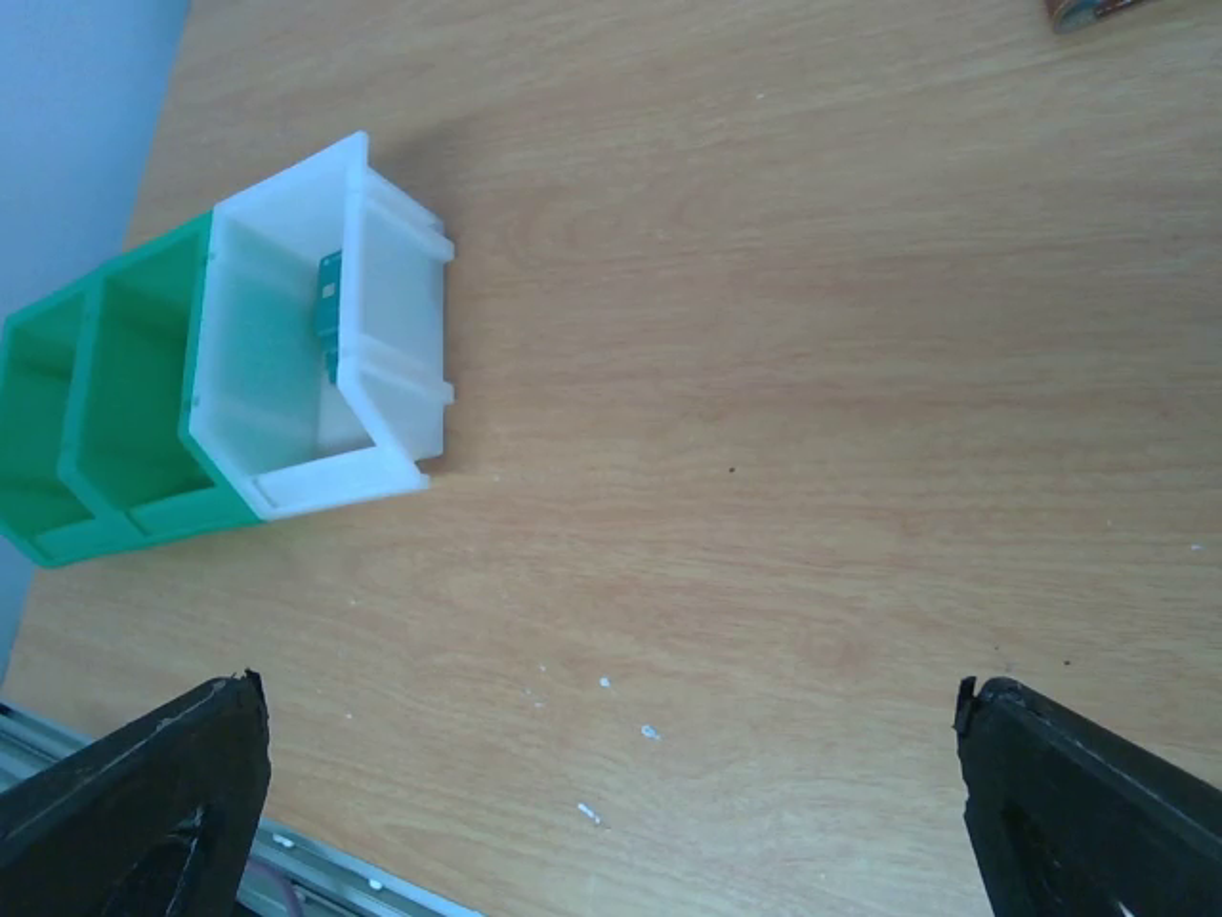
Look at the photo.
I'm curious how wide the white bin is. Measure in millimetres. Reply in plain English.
In reality, the white bin is 131 mm wide.
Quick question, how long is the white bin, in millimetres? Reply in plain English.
The longest side of the white bin is approximately 189 mm.
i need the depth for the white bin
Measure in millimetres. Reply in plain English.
Along the camera's viewing axis, the white bin is 449 mm out.
